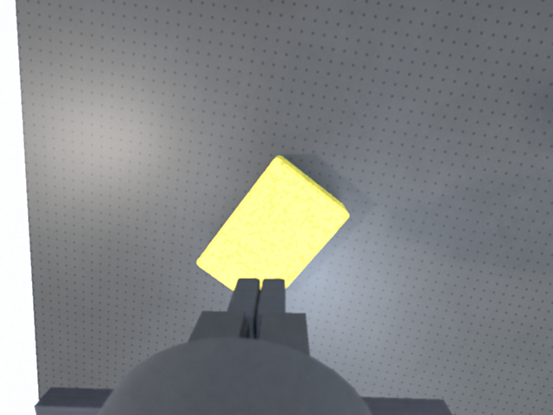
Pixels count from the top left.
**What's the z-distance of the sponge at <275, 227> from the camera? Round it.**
21 cm from the camera.

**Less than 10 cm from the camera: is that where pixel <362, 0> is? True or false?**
False

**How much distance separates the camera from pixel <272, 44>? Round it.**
Somewhere near 21 cm.

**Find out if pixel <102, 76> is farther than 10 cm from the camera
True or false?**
True

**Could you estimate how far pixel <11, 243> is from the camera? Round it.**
Looks like 111 cm.

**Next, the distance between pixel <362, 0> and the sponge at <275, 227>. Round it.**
I get 17 cm.

